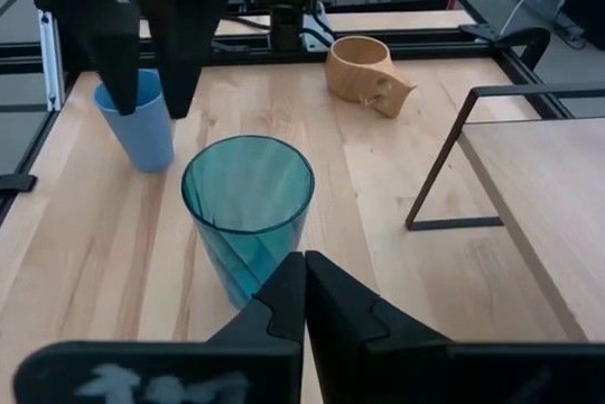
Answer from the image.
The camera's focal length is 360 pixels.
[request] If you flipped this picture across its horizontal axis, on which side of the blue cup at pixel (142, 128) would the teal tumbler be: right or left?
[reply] Right
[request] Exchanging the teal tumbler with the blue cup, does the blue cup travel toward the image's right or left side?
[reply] Right
